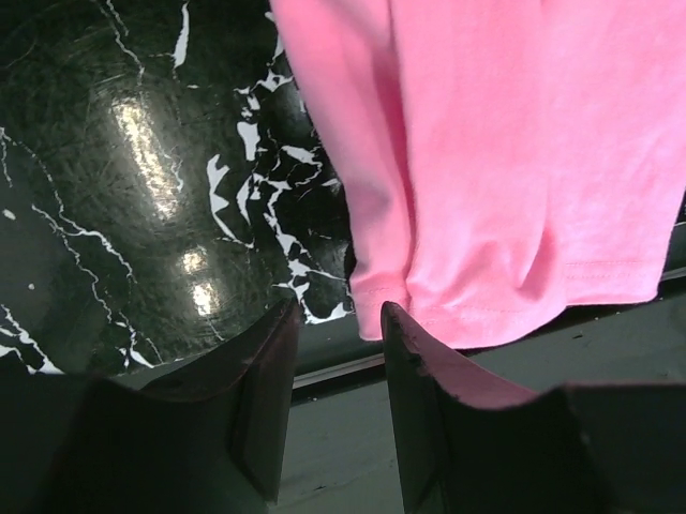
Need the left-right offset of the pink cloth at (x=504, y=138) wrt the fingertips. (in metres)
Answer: 0.056 m right
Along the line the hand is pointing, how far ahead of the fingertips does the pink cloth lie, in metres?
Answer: ~0.041 m
